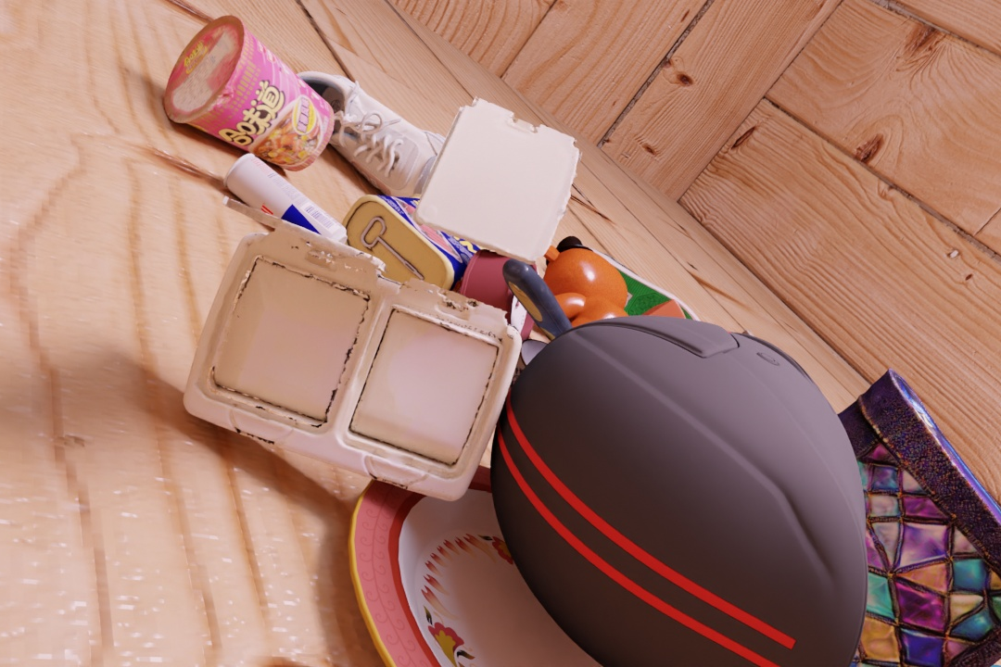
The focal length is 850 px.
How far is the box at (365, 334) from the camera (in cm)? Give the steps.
Edge pixels: (476, 98), (359, 474)
True size ~ 17.3 cm
Apparent size = sqrt((476 - 359)**2 + (474 - 98)**2) = 394 px
Distance from the camera = focal length * true size / apparent size = 850 * 17.3 / 394 = 37.3 cm
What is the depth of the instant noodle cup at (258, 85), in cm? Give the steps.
Edge pixels: (177, 58), (333, 126)
True size ~ 14.3 cm
Apparent size = sqrt((333 - 177)**2 + (126 - 58)**2) = 170 px
Distance from the camera = focal length * true size / apparent size = 850 * 14.3 / 170 = 71.5 cm
